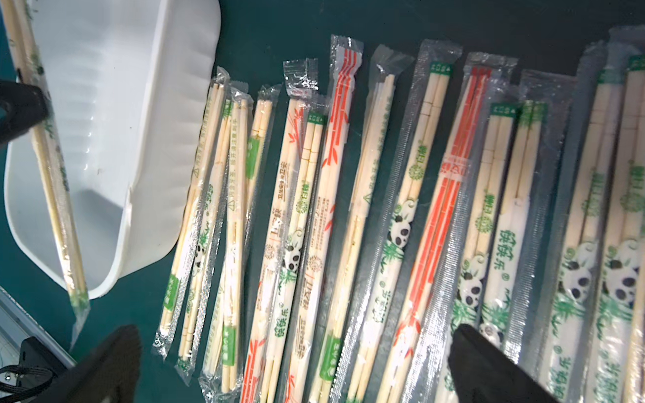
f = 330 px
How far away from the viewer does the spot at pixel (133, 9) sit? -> Depth: 26.9 centimetres.
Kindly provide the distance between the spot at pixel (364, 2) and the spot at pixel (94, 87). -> Best guess: 26.5 centimetres.
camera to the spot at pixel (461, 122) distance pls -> About 18.3 centimetres from the camera.
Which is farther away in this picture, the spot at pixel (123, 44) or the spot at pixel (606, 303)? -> the spot at pixel (123, 44)
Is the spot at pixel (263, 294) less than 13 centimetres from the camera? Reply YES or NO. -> NO.
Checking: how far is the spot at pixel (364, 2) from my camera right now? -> I'd estimate 19.7 centimetres.
